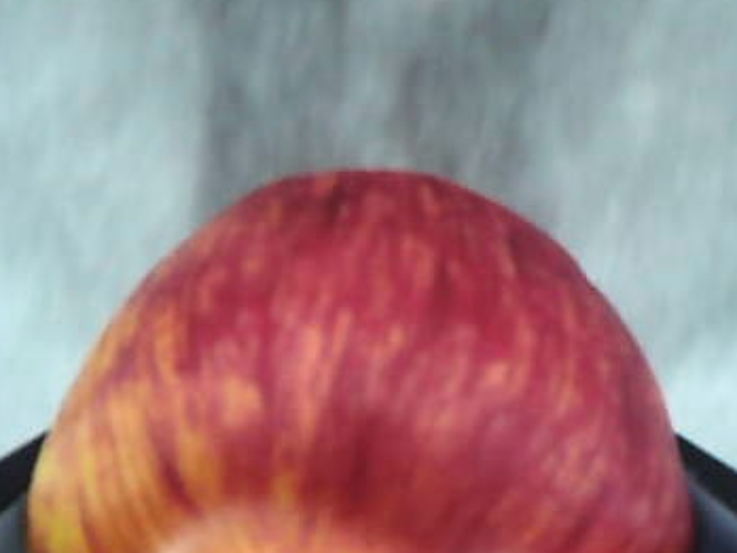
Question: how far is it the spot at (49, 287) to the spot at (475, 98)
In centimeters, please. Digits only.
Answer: 7.6

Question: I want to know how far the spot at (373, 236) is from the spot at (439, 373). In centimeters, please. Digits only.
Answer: 1.5

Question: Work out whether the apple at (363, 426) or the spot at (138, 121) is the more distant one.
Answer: spot at (138, 121)

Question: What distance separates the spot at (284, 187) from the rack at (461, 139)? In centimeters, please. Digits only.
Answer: not in view

